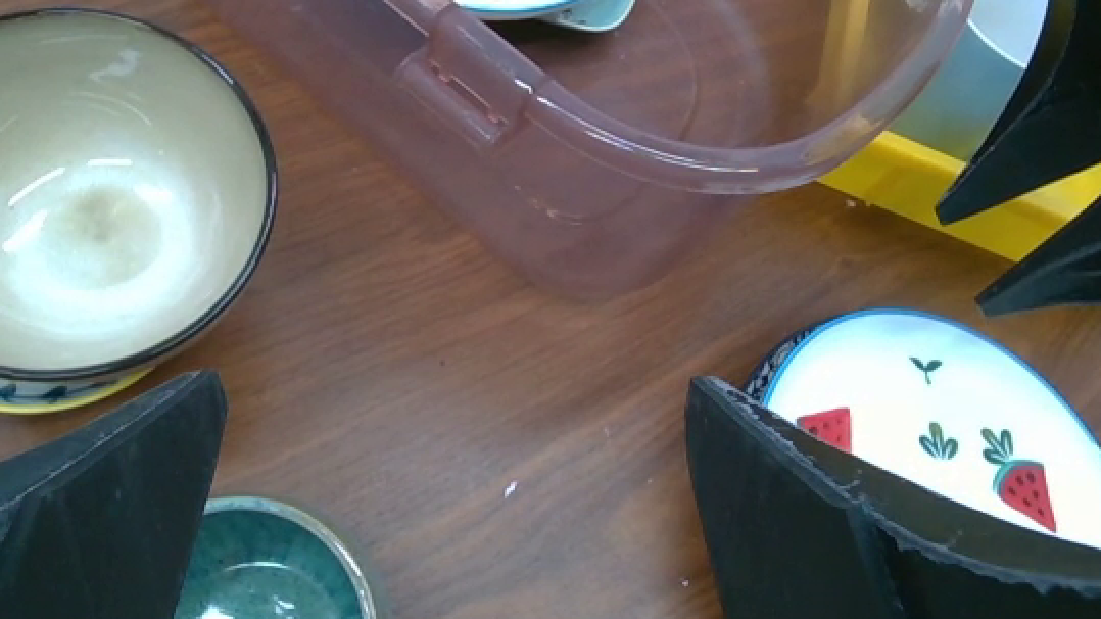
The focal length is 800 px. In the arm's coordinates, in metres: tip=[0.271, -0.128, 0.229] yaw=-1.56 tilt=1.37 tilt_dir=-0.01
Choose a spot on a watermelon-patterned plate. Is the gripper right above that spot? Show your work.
Watermelon-patterned plate: at (912, 391)
Spot straight below the gripper: (393, 580)
Error right in the picture ≈ 0.241 m
Error up in the picture ≈ 0.086 m
Picture right, in the arm's axes = (cos(yaw), sin(yaw)) = (cos(-1.56), sin(-1.56)) = (0.011, -1.000)
Picture up, in the arm's axes = (-sin(yaw), cos(yaw)) = (1.000, 0.011)
Move = error right × picture right + error up × picture up = 0.241 × (0.011, -1.000) + 0.086 × (1.000, 0.011) = (0.089, -0.240) m
New position = tip + move = (0.271, -0.128) + (0.089, -0.240) = (0.360, -0.368) m
Length of the move = √(0.089² + (-0.240)²) = 0.256 m
Lined up (within 0.02 m)? 0.256 ≥ 0.02, so no
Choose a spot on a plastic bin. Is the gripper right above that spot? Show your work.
Plastic bin: at (589, 154)
Spot straight below the gripper: (393, 580)
Error right in the picture ≈ 0.050 m
Error up in the picture ≈ 0.114 m
Picture right, in the arm's axes = (cos(yaw), sin(yaw)) = (cos(-1.56), sin(-1.56)) = (0.011, -1.000)
Picture up, in the arm's axes = (-sin(yaw), cos(yaw)) = (1.000, 0.011)
Move = error right × picture right + error up × picture up = 0.050 × (0.011, -1.000) + 0.114 × (1.000, 0.011) = (0.115, -0.049) m
New position = tip + move = (0.271, -0.128) + (0.115, -0.049) = (0.386, -0.177) m
Length of the move = √(0.115² + (-0.049)²) = 0.125 m
Lined up (within 0.02 m)? 0.125 ≥ 0.02, so no
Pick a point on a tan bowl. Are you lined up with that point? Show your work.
Tan bowl: at (58, 180)
Spot straight below the gripper: (393, 580)
Error right in the picture ≈ -0.137 m
Error up in the picture ≈ 0.120 m
Picture right, in the arm's axes = (cos(yaw), sin(yaw)) = (cos(-1.56), sin(-1.56)) = (0.011, -1.000)
Picture up, in the arm's axes = (-sin(yaw), cos(yaw)) = (1.000, 0.011)
Move = error right × picture right + error up × picture up = -0.137 × (0.011, -1.000) + 0.120 × (1.000, 0.011) = (0.118, 0.138) m
New position = tip + move = (0.271, -0.128) + (0.118, 0.138) = (0.389, 0.010) m
Length of the move = √(0.118² + 0.138²) = 0.182 m
Lined up (within 0.02 m)? 0.182 ≥ 0.02, so no
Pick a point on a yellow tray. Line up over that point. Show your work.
Yellow tray: at (897, 174)
Spot straight below the gripper: (393, 580)
Error right in the picture ≈ 0.263 m
Error up in the picture ≈ 0.212 m
Picture right, in the arm's axes = (cos(yaw), sin(yaw)) = (cos(-1.56), sin(-1.56)) = (0.011, -1.000)
Picture up, in the arm's axes = (-sin(yaw), cos(yaw)) = (1.000, 0.011)
Move = error right × picture right + error up × picture up = 0.263 × (0.011, -1.000) + 0.212 × (1.000, 0.011) = (0.215, -0.261) m
New position = tip + move = (0.271, -0.128) + (0.215, -0.261) = (0.486, -0.389) m
Length of the move = √(0.215² + (-0.261)²) = 0.338 m
Lined up before moving (within 0.02 m)? 0.338 ≥ 0.02, so no
